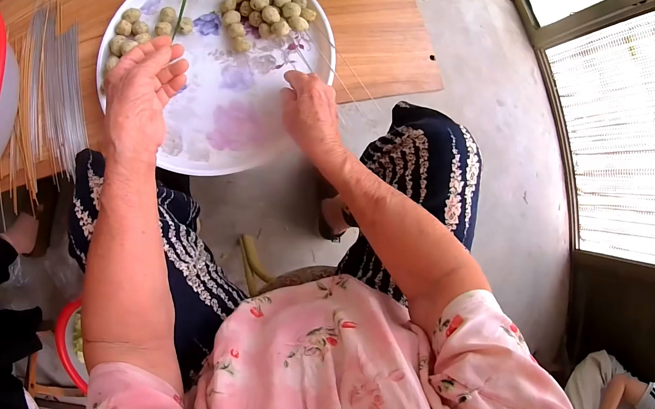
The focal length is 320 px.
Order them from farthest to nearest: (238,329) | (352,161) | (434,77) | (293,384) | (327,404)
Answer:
(434,77) → (352,161) → (238,329) → (293,384) → (327,404)

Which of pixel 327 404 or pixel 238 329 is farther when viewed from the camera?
pixel 238 329

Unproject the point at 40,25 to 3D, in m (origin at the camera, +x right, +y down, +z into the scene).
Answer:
(-0.491, -0.316, 0.324)

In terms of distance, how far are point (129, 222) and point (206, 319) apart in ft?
0.51

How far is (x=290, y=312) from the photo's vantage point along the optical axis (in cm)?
35.3

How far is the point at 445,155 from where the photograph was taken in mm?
365

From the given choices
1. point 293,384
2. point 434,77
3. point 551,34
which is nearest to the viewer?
point 293,384

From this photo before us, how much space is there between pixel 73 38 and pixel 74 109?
13.0cm

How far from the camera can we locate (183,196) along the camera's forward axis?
0.42 m

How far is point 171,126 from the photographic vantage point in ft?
1.33

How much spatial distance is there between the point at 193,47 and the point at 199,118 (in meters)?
0.11

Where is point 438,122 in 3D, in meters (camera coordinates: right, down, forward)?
(0.142, -0.101, 0.381)

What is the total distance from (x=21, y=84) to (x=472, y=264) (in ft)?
2.32

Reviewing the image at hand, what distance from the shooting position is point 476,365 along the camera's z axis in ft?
0.66

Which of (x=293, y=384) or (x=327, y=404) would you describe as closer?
(x=327, y=404)

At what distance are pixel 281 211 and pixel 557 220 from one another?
1049 mm

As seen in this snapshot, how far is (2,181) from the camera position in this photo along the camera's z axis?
0.33 metres

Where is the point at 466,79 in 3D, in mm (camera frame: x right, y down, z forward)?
(442, -377, 884)

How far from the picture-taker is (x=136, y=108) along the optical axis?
0.23 metres

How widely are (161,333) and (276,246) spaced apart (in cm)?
51.3

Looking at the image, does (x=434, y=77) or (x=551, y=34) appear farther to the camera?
(x=551, y=34)

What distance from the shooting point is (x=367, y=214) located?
33.4 centimetres

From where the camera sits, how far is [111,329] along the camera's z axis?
0.22 metres
